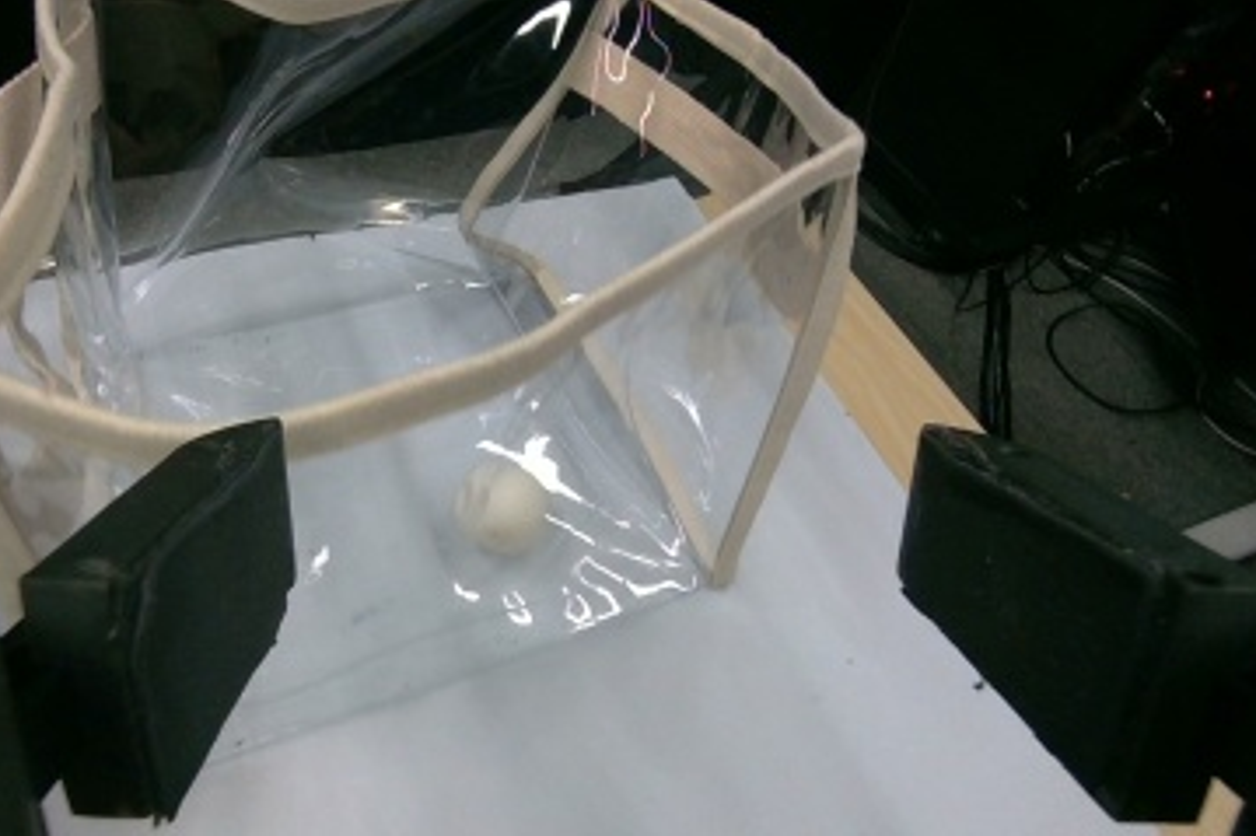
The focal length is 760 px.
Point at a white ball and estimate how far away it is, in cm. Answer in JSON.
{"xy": [502, 505], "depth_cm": 35.6}
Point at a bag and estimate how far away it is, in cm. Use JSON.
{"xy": [512, 295], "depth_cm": 42.9}
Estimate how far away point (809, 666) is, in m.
0.33
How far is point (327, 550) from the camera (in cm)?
33.0
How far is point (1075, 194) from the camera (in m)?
1.53
